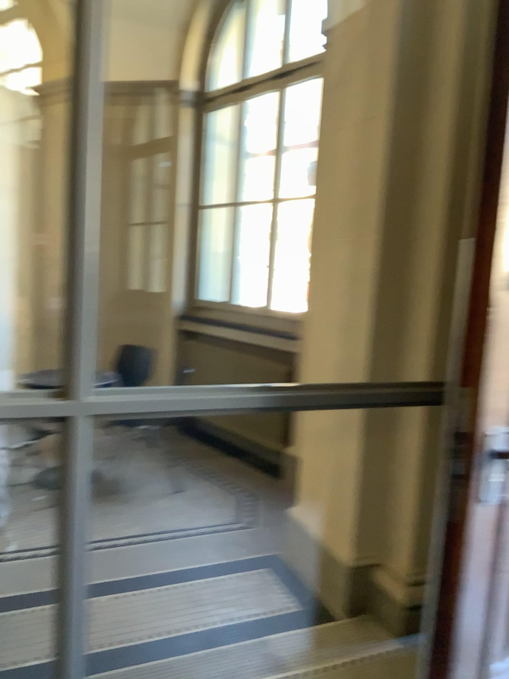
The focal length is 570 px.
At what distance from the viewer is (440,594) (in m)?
1.61

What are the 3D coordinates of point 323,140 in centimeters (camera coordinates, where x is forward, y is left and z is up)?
(284, -34, 98)

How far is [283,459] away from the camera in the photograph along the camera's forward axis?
4410 millimetres

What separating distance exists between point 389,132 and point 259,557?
2.19 meters

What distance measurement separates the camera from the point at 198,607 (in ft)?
8.41

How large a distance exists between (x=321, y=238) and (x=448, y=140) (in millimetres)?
758

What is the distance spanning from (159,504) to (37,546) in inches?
32.7

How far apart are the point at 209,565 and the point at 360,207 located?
75.9 inches

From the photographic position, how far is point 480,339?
152 cm

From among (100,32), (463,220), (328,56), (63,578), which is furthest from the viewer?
(328,56)

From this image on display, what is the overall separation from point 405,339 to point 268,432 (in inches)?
99.3

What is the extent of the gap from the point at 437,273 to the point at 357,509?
112 centimetres

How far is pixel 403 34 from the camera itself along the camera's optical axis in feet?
7.73

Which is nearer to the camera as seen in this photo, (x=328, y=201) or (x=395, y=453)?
(x=395, y=453)

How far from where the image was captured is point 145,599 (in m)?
2.60

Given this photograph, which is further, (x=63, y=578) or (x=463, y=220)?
(x=463, y=220)

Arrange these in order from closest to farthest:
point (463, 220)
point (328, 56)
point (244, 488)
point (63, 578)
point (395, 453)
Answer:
point (63, 578), point (463, 220), point (395, 453), point (328, 56), point (244, 488)

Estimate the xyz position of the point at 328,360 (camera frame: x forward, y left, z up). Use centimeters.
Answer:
(277, -35, -11)

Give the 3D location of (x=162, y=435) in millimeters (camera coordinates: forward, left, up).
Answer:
(4934, 811, -841)

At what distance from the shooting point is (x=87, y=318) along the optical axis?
1417 millimetres

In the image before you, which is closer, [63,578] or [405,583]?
[63,578]

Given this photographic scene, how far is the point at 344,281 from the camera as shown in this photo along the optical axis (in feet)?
8.87

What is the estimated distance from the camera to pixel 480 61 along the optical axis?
2.34 metres
